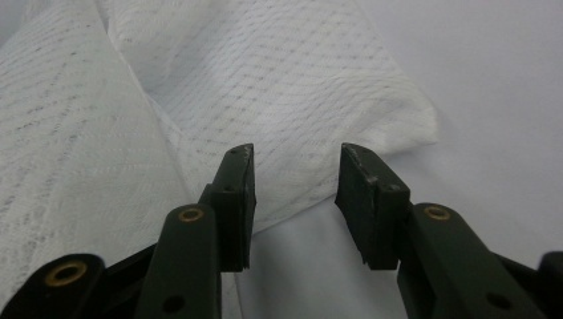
Question: Is pixel (x=473, y=120) less than 200 mm away from where the picture was taken?
[A] No
[B] Yes
Answer: B

Question: Could you estimate how far pixel (x=399, y=56) is from the camera?
[A] 144 mm
[B] 278 mm
[C] 74 mm
Answer: A

Question: which is nearer, pixel (x=311, y=161) or pixel (x=497, y=60)
[A] pixel (x=497, y=60)
[B] pixel (x=311, y=161)
Answer: B

Question: How far is pixel (x=497, y=60) away from pixel (x=399, y=56)?
[A] 21 mm
[B] 11 mm
[C] 5 mm
[D] 43 mm
Answer: D

Question: What is the Euclidean distance between pixel (x=283, y=146) and pixel (x=473, y=120)?
[A] 23 mm
[B] 82 mm
[C] 44 mm
Answer: B

Question: Guess how far pixel (x=395, y=138) is from the lens.
[A] 105 mm
[B] 207 mm
Answer: A

